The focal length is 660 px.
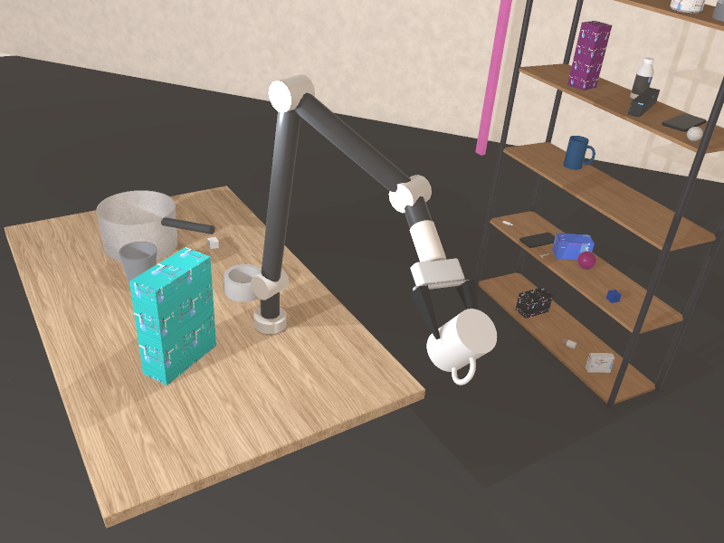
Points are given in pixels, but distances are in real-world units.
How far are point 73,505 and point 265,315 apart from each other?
2.749 feet

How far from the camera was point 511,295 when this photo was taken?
2.812 m

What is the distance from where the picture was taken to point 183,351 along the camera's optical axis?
1376 millimetres

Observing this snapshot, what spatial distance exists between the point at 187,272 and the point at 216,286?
0.374 metres

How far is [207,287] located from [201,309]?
4.8cm

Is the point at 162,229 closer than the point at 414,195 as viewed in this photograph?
No

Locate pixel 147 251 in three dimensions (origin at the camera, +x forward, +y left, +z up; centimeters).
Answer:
(164.2, 53.0, 5.0)

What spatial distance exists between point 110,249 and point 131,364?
1.473ft

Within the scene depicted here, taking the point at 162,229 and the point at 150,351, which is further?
the point at 162,229

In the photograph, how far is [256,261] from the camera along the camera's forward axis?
178.8cm

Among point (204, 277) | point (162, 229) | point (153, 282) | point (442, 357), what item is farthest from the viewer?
point (162, 229)

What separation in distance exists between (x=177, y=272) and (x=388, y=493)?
99.1cm

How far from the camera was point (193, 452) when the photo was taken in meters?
1.222

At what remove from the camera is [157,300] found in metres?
1.250

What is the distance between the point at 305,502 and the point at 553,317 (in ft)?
4.374

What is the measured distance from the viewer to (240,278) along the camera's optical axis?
66.59 inches

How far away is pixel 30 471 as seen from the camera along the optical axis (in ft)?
6.237

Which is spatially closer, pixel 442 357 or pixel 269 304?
pixel 442 357

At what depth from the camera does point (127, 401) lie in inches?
51.95

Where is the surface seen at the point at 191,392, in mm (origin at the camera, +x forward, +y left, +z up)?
(1353, 348, -246)

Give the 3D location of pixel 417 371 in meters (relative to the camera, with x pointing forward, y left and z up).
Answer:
(2.376, -0.199, -0.358)

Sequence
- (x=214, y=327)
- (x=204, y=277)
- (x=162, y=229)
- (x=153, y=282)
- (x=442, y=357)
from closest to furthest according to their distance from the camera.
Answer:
(x=442, y=357), (x=153, y=282), (x=204, y=277), (x=214, y=327), (x=162, y=229)

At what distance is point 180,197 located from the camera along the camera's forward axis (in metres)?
2.076
